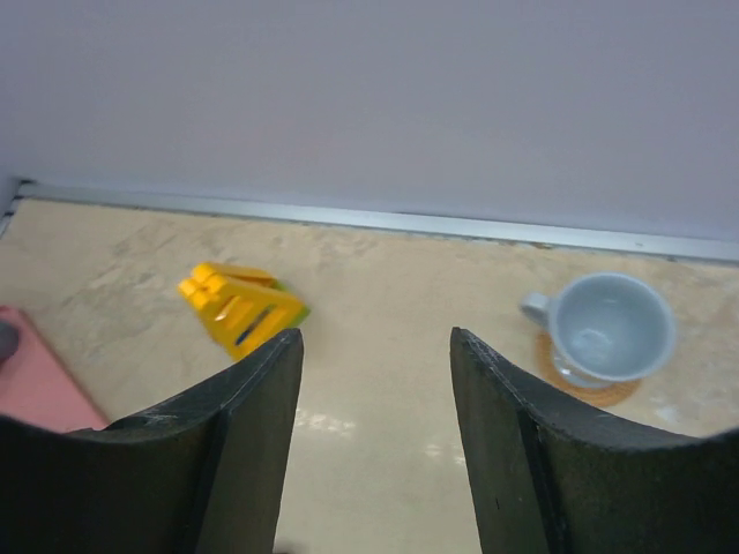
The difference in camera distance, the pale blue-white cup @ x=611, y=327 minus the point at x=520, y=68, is 6.2cm.
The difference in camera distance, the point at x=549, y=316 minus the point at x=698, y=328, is -6.1cm.
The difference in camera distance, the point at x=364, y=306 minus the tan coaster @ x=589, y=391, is 8.5cm.
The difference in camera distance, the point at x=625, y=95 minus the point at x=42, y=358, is -22.9cm.
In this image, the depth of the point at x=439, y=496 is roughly 41.6cm.
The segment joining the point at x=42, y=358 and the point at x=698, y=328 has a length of 73.8cm.
